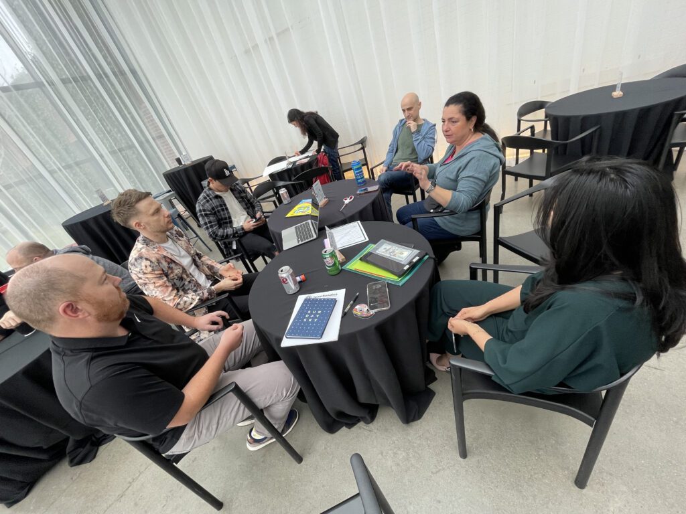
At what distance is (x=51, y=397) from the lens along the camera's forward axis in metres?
1.37

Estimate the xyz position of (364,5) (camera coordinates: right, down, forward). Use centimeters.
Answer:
(26, -301, 329)

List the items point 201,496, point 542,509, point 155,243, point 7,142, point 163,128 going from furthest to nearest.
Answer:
1. point 163,128
2. point 7,142
3. point 155,243
4. point 201,496
5. point 542,509

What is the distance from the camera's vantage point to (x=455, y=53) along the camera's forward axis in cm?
316

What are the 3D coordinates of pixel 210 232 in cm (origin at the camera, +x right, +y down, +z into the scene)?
(-116, -21, 241)

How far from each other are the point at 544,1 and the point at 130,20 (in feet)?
18.6

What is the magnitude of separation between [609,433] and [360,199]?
5.88 ft

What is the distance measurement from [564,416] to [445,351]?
1.81 ft

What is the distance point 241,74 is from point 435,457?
5447mm

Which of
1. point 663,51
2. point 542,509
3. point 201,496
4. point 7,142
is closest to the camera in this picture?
point 542,509

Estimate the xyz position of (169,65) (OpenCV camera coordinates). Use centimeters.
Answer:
(-296, -327, 468)

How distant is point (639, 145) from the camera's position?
82.4 inches

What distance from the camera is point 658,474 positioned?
3.35 ft

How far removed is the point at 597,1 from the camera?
2.52 meters

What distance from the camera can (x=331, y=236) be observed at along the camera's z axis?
1.60 metres

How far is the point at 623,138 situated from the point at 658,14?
1.42 m

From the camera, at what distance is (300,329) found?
3.44 ft

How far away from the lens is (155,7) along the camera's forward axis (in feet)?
13.8

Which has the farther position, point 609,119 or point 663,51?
point 663,51

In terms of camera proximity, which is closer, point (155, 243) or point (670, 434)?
point (670, 434)

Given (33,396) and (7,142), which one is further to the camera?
(7,142)

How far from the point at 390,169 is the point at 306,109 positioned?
2397mm

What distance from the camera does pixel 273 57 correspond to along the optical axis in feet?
13.5
